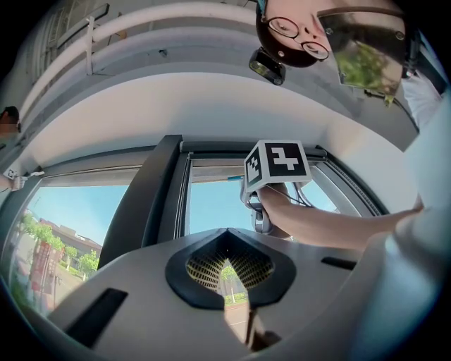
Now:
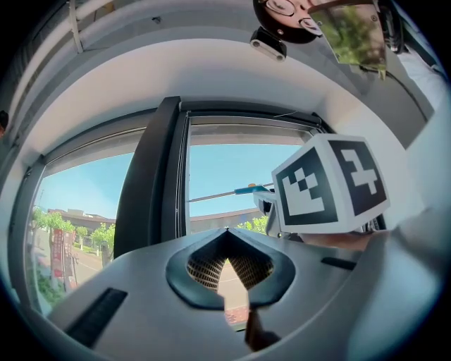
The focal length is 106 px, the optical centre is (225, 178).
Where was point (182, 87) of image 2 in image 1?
[182, 125]
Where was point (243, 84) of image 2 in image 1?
[247, 123]
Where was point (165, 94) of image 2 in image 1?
[166, 132]
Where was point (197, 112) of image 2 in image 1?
[199, 154]
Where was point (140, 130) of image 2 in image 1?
[136, 167]
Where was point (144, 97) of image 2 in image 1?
[143, 133]
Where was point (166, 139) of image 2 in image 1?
[161, 190]
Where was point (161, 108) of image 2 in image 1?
[160, 146]
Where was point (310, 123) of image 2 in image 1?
[315, 157]
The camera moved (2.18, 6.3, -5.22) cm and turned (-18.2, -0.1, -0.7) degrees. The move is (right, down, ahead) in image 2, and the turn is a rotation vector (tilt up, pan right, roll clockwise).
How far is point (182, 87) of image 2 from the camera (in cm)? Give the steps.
Match in image 1: (182, 125)
Lens distortion: too large to triangulate
Estimated depth ~ 36.3 cm
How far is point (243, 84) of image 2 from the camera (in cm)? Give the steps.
Match in image 1: (247, 123)
Lens distortion: too large to triangulate
Estimated depth ~ 38.8 cm
